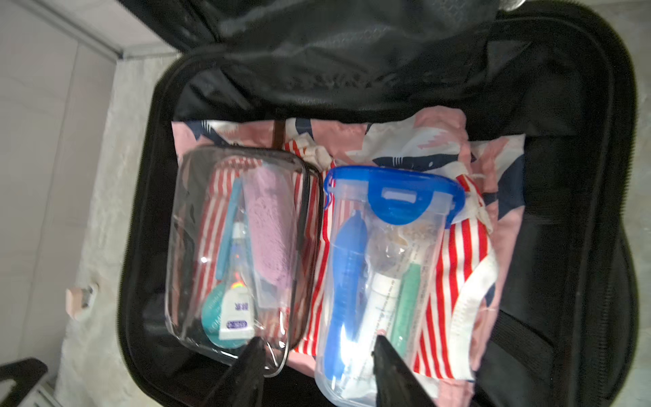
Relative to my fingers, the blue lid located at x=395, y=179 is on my right.
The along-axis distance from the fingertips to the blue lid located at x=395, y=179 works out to 8.3 cm.
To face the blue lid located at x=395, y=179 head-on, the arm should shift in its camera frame up.
